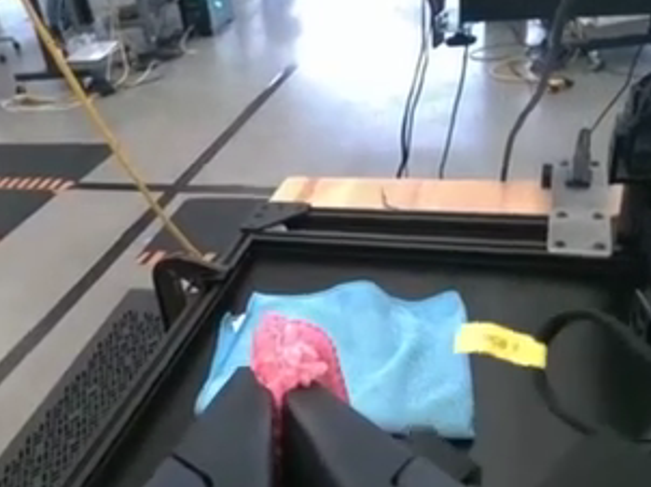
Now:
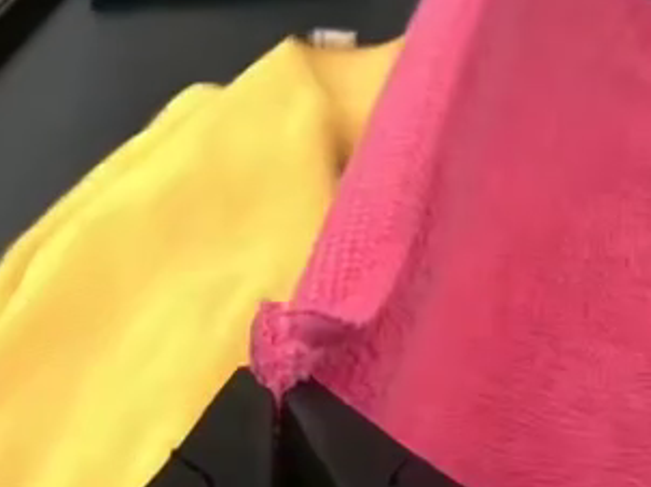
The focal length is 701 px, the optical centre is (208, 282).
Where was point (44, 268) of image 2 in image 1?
out of view
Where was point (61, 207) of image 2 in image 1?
out of view
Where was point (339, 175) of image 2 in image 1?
out of view
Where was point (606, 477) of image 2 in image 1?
out of view
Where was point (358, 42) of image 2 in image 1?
out of view
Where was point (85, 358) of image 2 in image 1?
out of view
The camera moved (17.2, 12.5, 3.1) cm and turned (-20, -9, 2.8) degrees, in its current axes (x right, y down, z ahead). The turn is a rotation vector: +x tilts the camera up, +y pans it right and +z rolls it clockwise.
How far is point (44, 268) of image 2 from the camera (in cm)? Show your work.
Same point in image 1: out of view, so can't triangulate
Estimated depth ≈ 31.5 cm
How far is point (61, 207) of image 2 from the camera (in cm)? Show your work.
Same point in image 1: out of view, so can't triangulate
Estimated depth ≈ 34.1 cm
